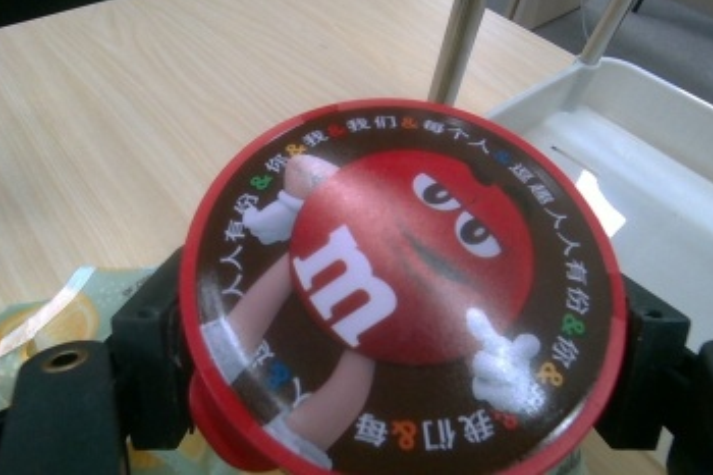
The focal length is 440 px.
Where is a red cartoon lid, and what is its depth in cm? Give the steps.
Pixel: (404, 292)
Opposite edges: (182, 286), (620, 286)
Size in pixels = 620 - 182 = 438 px
Actual size ≈ 7.0 cm
Depth = focal length · actual size / size in pixels = 440 · 7.0 / 438 = 7.0 cm
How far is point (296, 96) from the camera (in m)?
0.370
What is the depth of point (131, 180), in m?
0.303
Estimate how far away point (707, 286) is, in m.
0.247
